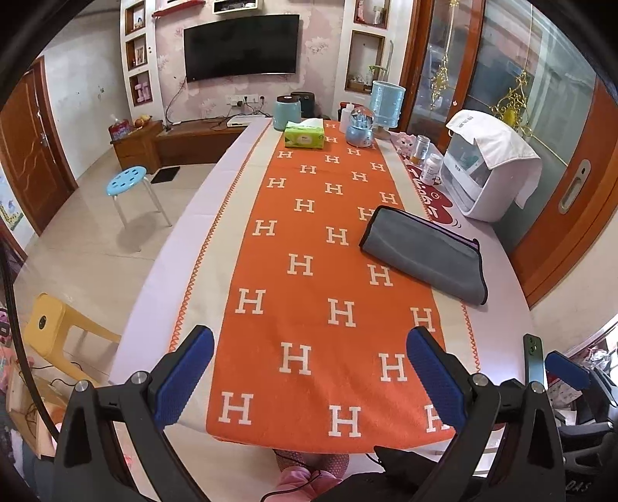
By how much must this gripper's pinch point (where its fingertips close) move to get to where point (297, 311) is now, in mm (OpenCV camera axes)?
(-17, 45, 248)

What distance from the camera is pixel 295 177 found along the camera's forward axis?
2.061ft

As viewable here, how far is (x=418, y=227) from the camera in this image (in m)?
0.523

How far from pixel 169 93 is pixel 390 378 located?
9.589 ft

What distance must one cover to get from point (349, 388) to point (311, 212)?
1.242 feet

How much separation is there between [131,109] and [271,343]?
302.2 cm

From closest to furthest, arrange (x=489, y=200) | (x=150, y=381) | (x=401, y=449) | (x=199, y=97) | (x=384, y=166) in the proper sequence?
(x=150, y=381) → (x=401, y=449) → (x=489, y=200) → (x=384, y=166) → (x=199, y=97)

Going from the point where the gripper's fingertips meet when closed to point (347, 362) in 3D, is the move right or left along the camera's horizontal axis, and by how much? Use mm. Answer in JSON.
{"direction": "right", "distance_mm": 59}

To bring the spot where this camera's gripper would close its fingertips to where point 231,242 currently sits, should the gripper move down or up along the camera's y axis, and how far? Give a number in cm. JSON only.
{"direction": "up", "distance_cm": 7.3}

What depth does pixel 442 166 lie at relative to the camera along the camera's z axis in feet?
2.249

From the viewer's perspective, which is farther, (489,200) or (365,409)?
(489,200)

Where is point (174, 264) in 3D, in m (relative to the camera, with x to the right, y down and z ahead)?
(-0.264, 0.005, 0.418)

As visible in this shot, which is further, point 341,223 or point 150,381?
point 341,223

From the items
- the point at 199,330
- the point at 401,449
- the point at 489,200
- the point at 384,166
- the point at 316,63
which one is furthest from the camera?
the point at 316,63

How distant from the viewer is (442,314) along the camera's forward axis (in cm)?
38.8

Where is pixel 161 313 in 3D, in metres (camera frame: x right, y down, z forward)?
(-0.254, 0.090, 0.350)

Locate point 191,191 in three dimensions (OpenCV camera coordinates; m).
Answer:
(-1.001, -0.606, 1.811)

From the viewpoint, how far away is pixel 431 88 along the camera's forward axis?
0.994m

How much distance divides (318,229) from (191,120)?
2.496 meters

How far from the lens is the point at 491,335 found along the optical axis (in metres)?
0.359

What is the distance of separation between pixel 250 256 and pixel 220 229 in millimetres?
107

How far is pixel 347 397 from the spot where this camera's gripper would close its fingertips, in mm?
235

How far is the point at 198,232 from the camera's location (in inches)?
18.70

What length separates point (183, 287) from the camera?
387 millimetres

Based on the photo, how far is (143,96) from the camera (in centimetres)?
164.8

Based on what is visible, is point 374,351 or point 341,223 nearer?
point 374,351

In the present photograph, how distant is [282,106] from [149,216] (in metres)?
1.493
